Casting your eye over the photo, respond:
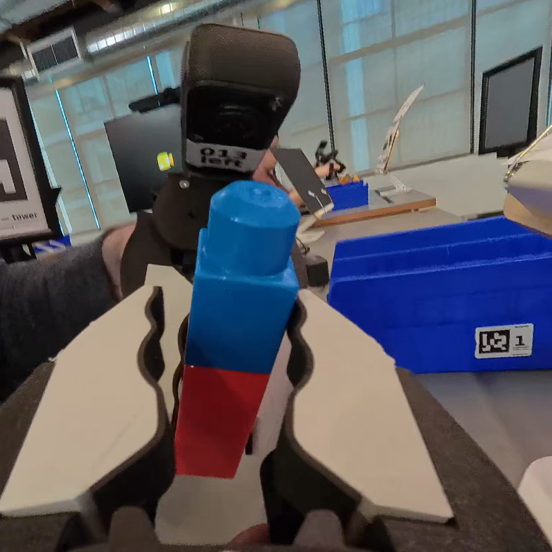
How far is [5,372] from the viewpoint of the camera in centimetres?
35.4

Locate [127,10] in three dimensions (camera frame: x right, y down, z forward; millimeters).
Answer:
(-1796, -3031, 4538)

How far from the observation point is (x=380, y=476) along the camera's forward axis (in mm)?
65

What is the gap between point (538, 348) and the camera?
0.335 meters

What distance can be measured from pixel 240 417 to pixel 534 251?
1.597 ft

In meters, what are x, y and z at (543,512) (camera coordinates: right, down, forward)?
(0.140, 0.129, 0.202)

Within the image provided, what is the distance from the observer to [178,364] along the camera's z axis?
0.164 m

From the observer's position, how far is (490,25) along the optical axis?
179.93 inches

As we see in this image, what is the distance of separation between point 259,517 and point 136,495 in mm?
190

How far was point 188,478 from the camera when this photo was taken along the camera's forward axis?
0.251 meters

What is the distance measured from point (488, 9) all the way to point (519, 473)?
5474 mm

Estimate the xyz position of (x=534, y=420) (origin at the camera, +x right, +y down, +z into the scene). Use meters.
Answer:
(0.182, 0.108, 0.280)

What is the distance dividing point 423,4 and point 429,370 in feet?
17.319

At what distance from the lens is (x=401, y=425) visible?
7.7 cm

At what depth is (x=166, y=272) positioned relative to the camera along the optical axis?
18.5 cm

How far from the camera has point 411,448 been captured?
7.2 cm
